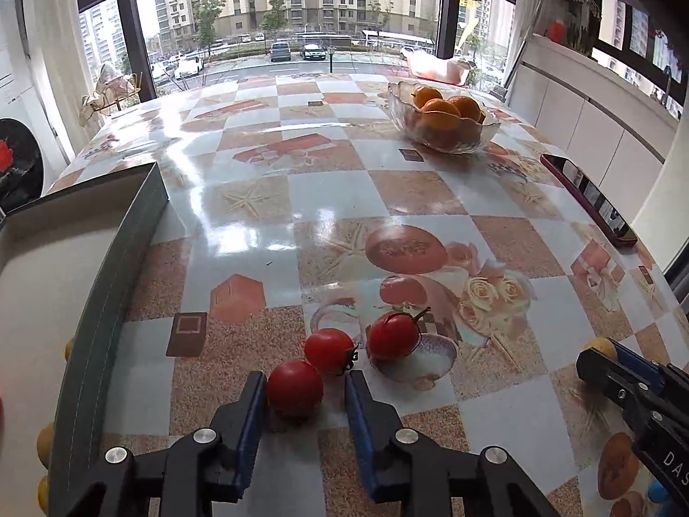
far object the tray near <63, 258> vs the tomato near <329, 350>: tray
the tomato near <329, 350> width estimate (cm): 2.1
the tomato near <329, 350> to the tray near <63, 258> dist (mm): 222
